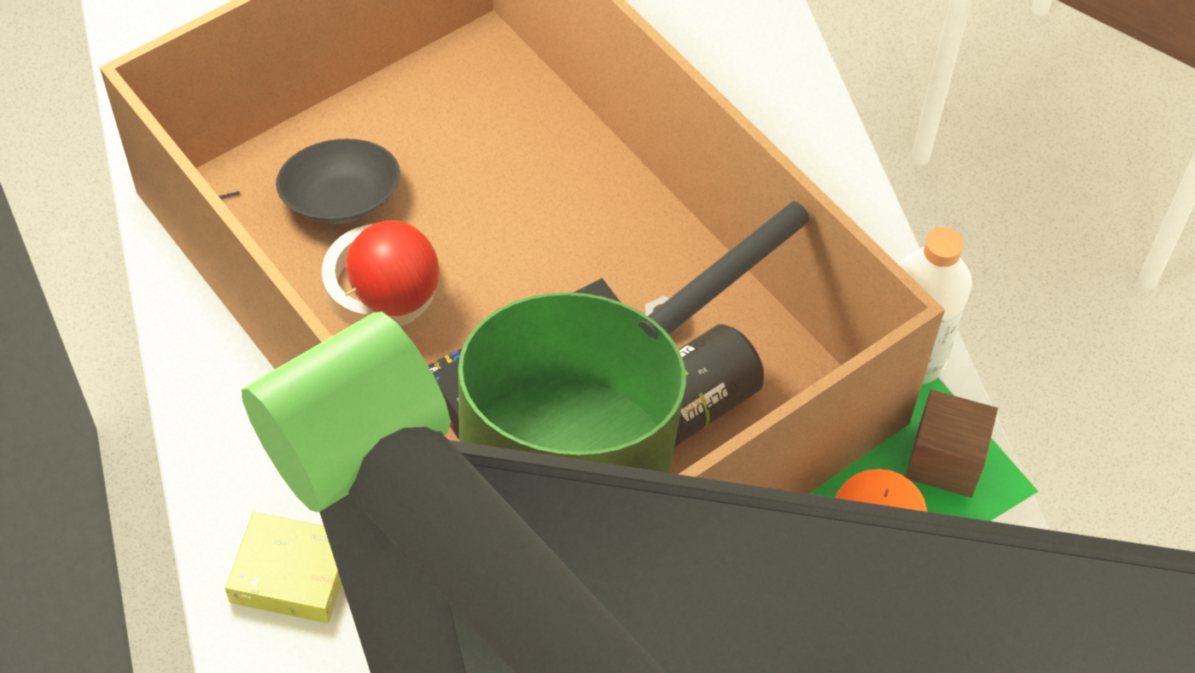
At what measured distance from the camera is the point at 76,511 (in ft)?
6.953

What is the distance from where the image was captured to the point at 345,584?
0.953 meters

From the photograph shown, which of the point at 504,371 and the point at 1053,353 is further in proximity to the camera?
the point at 1053,353

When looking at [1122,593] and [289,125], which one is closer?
[1122,593]

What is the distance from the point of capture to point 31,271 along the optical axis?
7.166ft

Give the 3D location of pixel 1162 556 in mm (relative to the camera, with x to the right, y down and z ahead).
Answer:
(288, 112, 954)

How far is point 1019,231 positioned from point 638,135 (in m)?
1.195

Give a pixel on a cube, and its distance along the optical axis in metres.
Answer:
[952,443], 1.503 metres

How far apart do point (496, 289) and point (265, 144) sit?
27.0 centimetres

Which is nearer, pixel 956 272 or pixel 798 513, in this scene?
pixel 798 513

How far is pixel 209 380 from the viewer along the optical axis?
62.54 inches

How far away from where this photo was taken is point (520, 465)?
3.210ft

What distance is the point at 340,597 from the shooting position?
4.853 feet

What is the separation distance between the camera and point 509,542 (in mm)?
850

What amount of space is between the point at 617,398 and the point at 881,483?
0.721 feet

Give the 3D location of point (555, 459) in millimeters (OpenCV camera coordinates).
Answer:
(-22, 64, 977)

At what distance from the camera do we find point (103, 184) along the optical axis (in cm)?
275.8

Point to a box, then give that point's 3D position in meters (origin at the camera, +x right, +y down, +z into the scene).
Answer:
(285, 569), at (-0.244, 0.182, 1.463)

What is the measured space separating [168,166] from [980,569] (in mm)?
818
